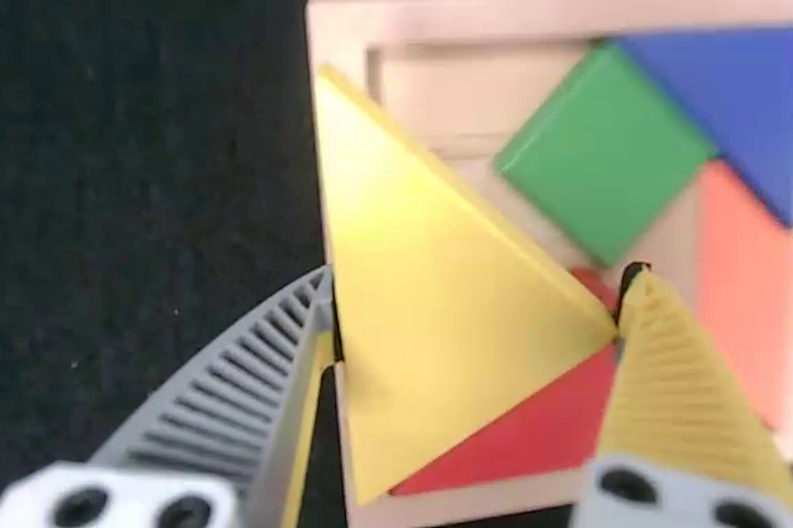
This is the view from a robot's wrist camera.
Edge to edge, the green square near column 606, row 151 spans 1.3 inches.
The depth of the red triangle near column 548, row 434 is 5.6 inches.
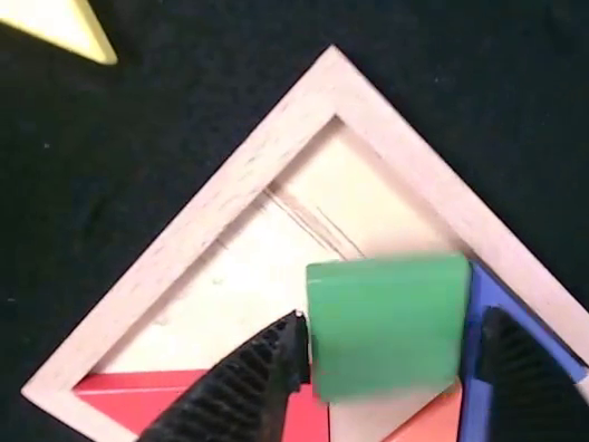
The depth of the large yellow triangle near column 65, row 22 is 4.3 inches.
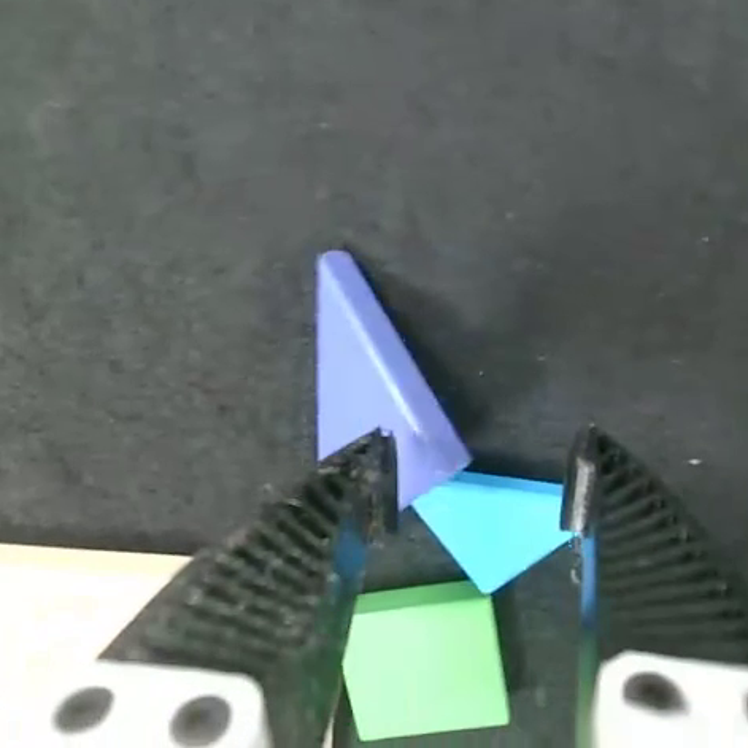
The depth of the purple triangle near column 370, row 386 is 5.7 inches.
